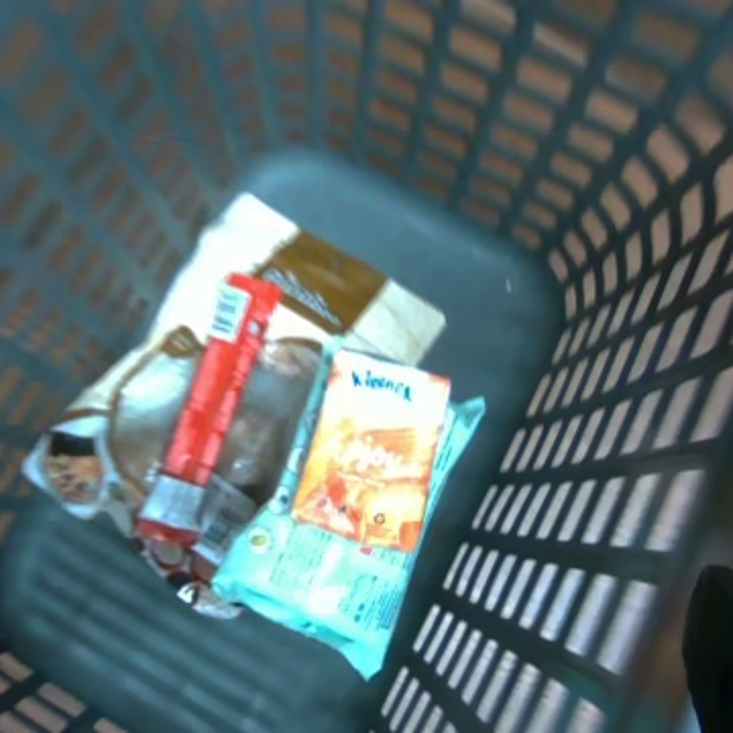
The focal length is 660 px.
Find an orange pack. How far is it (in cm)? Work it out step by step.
Pixel: (365, 481)
Edge pixels: (352, 538), (399, 365)
Span in the image = sqrt((399 - 352)^2 + (538 - 365)^2) = 179 px
Real span ≈ 7.5 cm
Depth = focal length * real span / span in the image = 660 * 7.5 / 179 = 27.7 cm
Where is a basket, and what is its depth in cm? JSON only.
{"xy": [617, 172], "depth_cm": 32.0}
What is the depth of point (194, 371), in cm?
39.8
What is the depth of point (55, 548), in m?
0.390
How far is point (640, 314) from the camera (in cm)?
29.8
